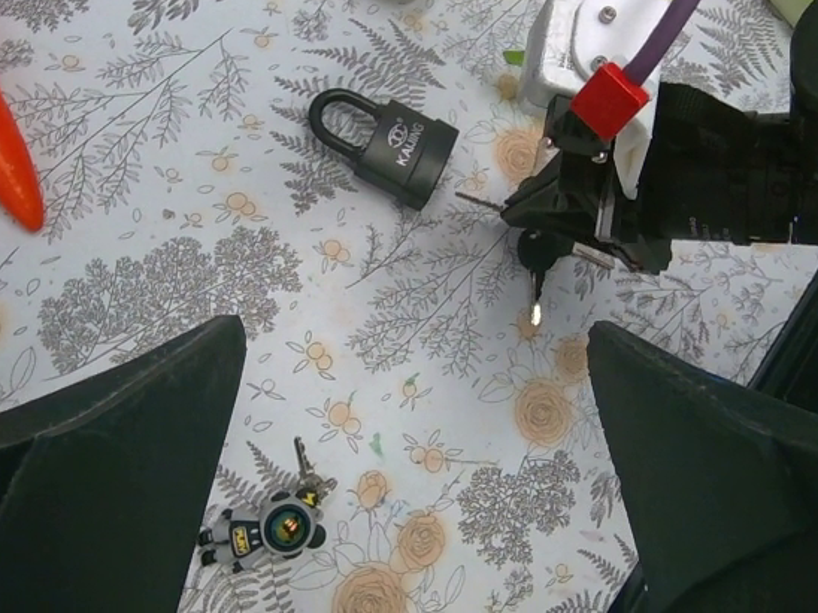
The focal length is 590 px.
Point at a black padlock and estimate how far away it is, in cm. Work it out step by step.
Location: (403, 158)
Edges: (309, 106), (442, 172)
Span in the image = sqrt((442 - 309)^2 + (172 - 106)^2) = 148 px
Actual span: about 8.8 cm
Distance from the camera = focal length * actual span / span in the image = 590 * 8.8 / 148 = 35.1 cm
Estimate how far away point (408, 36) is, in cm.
40.3
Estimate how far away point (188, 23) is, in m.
0.350
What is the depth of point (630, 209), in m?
0.247
